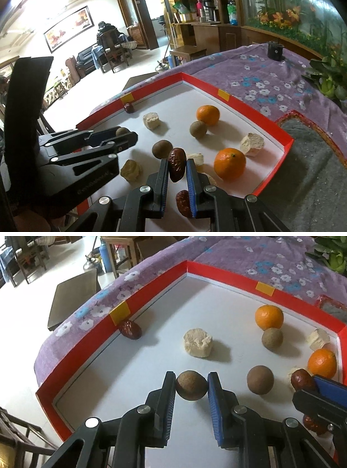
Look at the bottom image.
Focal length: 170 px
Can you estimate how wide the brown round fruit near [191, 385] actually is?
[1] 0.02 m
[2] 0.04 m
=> [1] 0.02 m
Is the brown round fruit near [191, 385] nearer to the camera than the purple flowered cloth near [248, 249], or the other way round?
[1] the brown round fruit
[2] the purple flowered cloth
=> [1] the brown round fruit
